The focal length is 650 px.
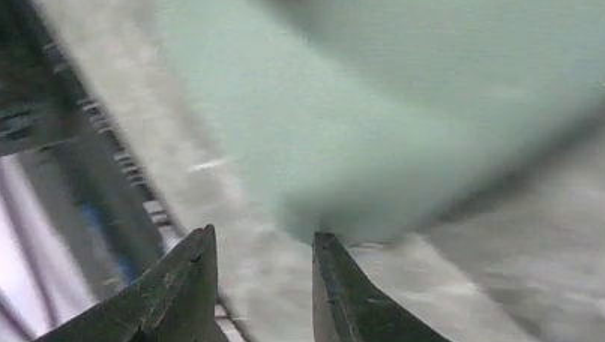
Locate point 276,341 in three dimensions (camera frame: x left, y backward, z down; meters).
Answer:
(0.009, -0.230, 0.060)

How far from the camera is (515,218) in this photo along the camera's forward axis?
137 millimetres

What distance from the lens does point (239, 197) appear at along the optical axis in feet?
0.73

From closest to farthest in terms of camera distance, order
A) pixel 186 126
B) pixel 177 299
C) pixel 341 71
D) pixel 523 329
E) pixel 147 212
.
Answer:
pixel 177 299, pixel 341 71, pixel 523 329, pixel 186 126, pixel 147 212

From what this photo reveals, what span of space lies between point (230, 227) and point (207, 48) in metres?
0.10

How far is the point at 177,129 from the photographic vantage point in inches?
9.54

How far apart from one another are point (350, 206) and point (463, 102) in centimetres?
4.1

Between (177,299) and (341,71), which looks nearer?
(177,299)

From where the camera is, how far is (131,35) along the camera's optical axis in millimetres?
249

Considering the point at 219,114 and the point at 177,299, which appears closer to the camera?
the point at 177,299

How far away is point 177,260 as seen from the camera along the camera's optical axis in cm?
12.0

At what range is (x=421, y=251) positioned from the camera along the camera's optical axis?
0.530ft

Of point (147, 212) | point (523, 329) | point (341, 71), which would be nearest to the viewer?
point (341, 71)

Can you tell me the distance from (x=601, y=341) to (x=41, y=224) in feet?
1.18

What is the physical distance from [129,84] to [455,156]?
178 mm

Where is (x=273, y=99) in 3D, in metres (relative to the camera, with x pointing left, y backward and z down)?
(0.006, -0.139, -0.015)

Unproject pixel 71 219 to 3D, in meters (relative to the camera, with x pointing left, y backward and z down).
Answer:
(0.128, -0.357, 0.027)

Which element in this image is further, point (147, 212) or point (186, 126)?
point (147, 212)

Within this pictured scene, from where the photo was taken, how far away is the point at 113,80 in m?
0.28

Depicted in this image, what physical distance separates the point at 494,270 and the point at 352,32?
2.54 inches

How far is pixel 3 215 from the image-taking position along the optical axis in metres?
0.48

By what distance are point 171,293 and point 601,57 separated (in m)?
0.07

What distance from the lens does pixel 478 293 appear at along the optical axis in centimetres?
15.1
